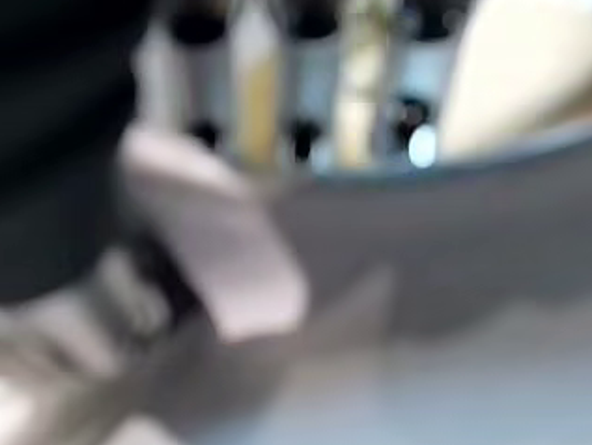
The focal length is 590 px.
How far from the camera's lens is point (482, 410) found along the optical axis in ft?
0.314

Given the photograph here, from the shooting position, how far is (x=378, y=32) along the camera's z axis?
0.111 meters

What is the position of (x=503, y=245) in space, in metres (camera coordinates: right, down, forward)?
(0.037, 0.004, 0.108)

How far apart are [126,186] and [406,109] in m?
0.056

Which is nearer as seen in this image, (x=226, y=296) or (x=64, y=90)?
(x=64, y=90)

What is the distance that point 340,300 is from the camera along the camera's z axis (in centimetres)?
11.1

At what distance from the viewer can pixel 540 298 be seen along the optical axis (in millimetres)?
106

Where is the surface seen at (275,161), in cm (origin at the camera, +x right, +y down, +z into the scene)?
(-0.4, -1.2, 11.5)

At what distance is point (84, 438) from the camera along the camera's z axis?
0.105 meters

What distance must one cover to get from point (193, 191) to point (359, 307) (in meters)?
0.040

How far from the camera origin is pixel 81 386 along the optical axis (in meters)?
0.112

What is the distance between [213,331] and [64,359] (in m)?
0.032

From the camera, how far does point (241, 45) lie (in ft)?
0.401

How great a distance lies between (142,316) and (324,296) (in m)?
0.035

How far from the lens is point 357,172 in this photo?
0.346ft

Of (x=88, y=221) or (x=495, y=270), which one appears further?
(x=495, y=270)

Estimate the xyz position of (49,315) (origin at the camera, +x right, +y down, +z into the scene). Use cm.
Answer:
(-3.4, 1.3, 7.9)

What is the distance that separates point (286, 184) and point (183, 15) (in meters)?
0.032

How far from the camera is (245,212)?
0.316 feet
